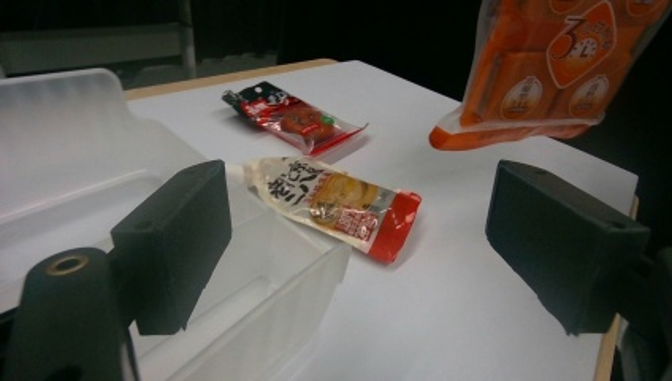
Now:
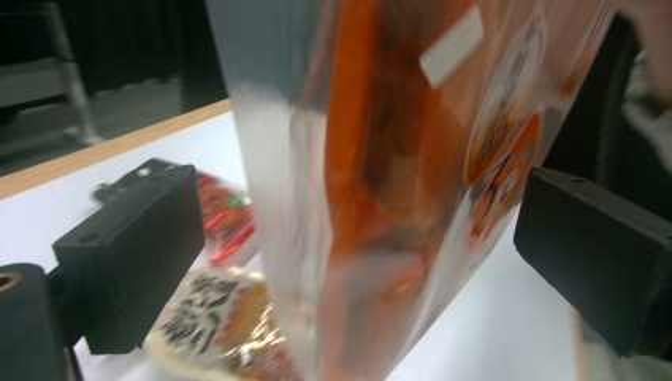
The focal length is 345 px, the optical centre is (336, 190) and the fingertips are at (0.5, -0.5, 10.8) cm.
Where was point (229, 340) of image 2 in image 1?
[313, 201]
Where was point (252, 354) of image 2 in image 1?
[331, 212]
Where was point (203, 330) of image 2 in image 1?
[295, 194]
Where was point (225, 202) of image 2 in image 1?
[320, 119]
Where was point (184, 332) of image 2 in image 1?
[282, 192]
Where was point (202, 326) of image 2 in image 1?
[294, 191]
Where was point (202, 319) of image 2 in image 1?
[294, 188]
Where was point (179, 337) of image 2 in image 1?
[278, 193]
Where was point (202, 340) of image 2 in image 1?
[294, 198]
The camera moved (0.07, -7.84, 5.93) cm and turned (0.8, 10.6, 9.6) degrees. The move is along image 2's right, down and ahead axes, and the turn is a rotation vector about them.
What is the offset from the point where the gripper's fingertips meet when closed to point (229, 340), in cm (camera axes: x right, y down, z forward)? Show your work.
Same point in image 1: (313, 201)
Lens distortion: small
Without the rotation = (313, 201) rotated by (-0.8, -10.6, -9.6) degrees = (250, 215)
Shift in y = 215 - 340 = -125 px
Pixels from centre = 215 - 190 = 25 px
Depth = (focal length * move down - pixels from centre * move ahead) / shift = (345 * (-7.84) - 25 * 5.93) / (-125) = (-2704.8 - 148.25) / (-125) = -2853.05 / (-125) = 22.8 cm
Right of the camera = (x - centre x) * depth / focal length = (229 - 336) * 22.8 / 345 = -7.1 cm
Down from the camera = (y - centre y) * depth / focal length = (340 - 190) * 22.8 / 345 = 9.9 cm
Offset = (right, down, depth) - fingertips = (-7.1, 9.9, 22.8) - (0.5, -0.5, 10.8) = (-7.6, 10.4, 12.0) cm
Between the fingers? no
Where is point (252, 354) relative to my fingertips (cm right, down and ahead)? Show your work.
Same point in image 1: (331, 212)
Lens distortion: small
Without the rotation = (331, 212) rotated by (-0.8, -10.6, -9.6) degrees = (271, 223)
Shift in y = 223 - 354 = -131 px
Pixels from centre = 223 - 190 = 33 px
Depth = (focal length * move down - pixels from centre * move ahead) / shift = (345 * (-7.84) - 33 * 5.93) / (-131) = (-2704.8 - 195.69) / (-131) = -2900.49 / (-131) = 22.1 cm
Right of the camera = (x - centre x) * depth / focal length = (252 - 336) * 22.1 / 345 = -5.4 cm
Down from the camera = (y - centre y) * depth / focal length = (354 - 190) * 22.1 / 345 = 10.5 cm
Offset = (right, down, depth) - fingertips = (-5.4, 10.5, 22.1) - (0.5, -0.5, 10.8) = (-5.9, 11.0, 11.3) cm
Between the fingers? no
